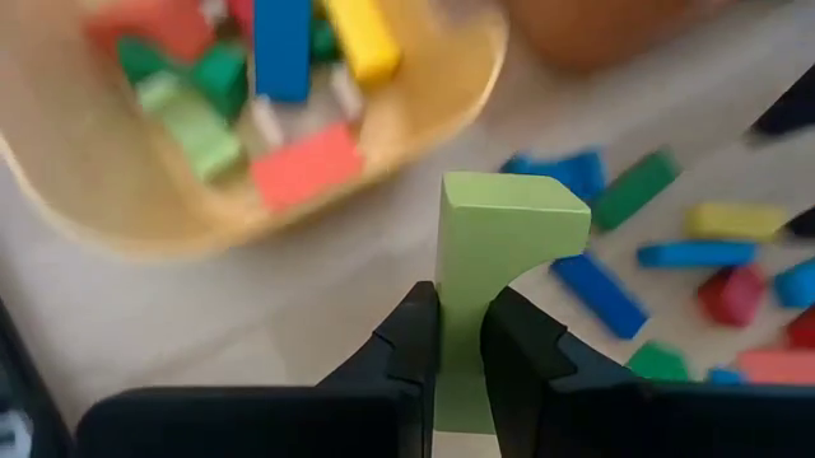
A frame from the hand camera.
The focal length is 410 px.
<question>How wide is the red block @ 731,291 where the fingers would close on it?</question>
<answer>4.6 cm.</answer>
